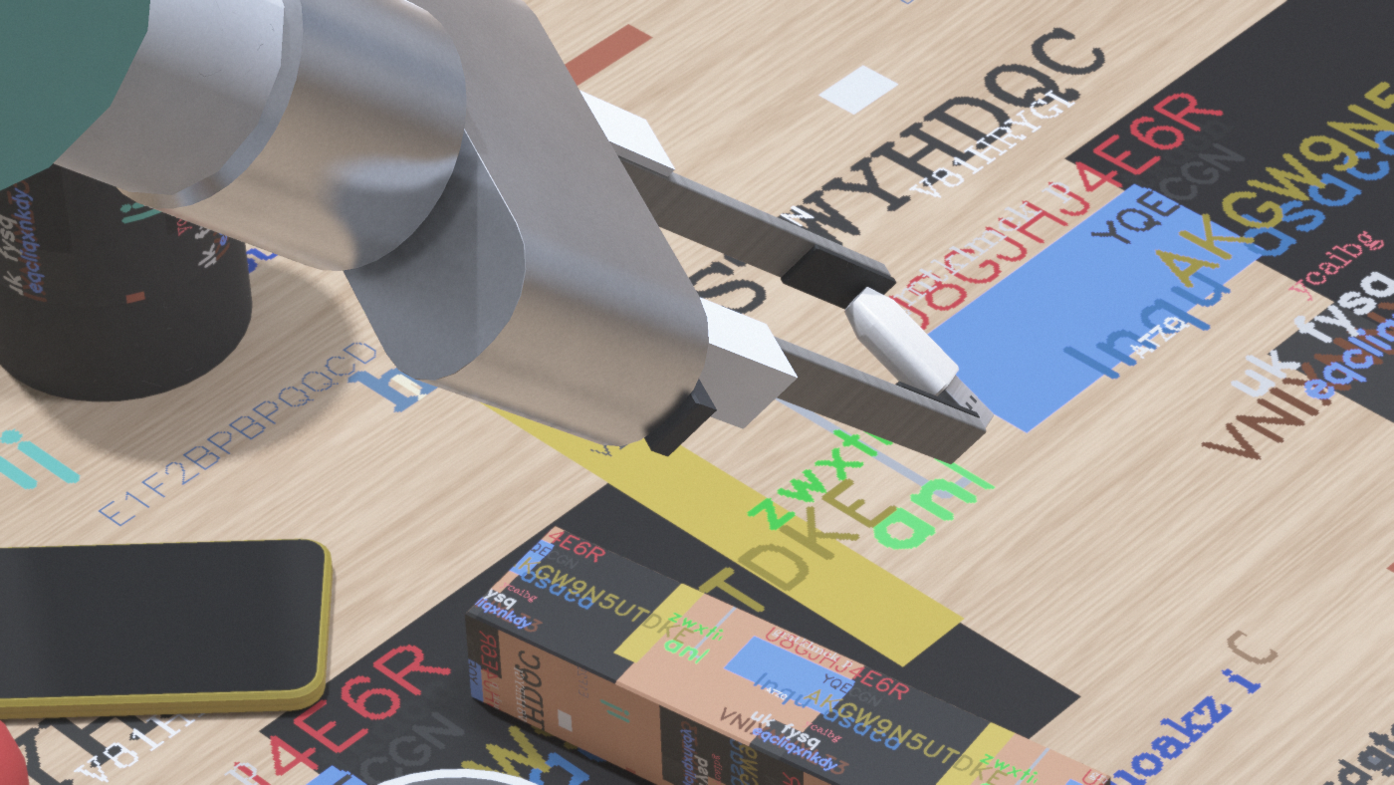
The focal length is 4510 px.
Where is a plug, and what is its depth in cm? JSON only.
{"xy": [909, 351], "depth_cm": 92.7}
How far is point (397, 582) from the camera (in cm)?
138.7
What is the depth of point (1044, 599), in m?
1.37
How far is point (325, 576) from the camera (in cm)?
137.8
